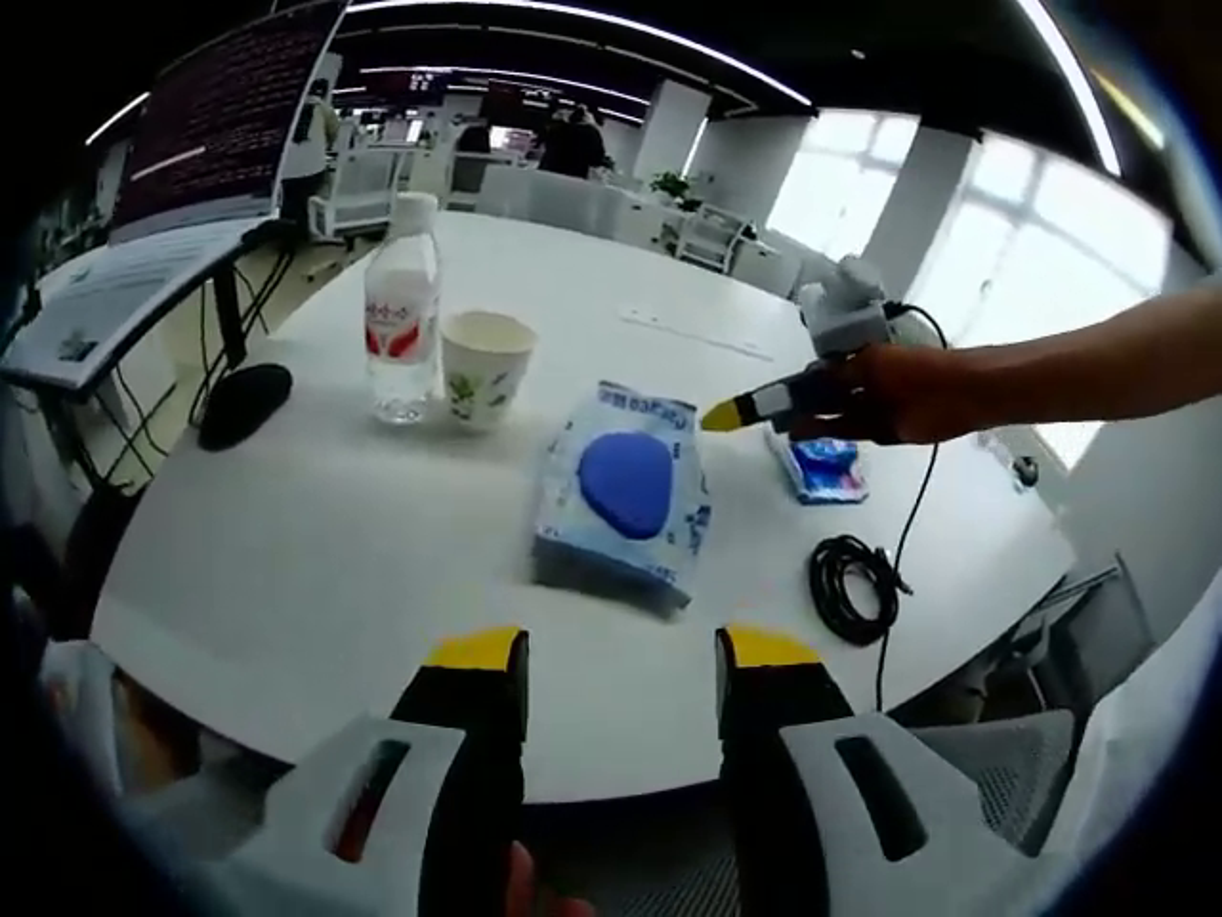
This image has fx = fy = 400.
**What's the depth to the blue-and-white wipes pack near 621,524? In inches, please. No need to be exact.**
11 in from the camera.

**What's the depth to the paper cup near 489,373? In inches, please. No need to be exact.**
11 in from the camera.

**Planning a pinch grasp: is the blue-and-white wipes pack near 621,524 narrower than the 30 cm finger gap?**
yes

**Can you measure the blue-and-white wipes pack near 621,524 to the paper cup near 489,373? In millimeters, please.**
About 139 mm apart.

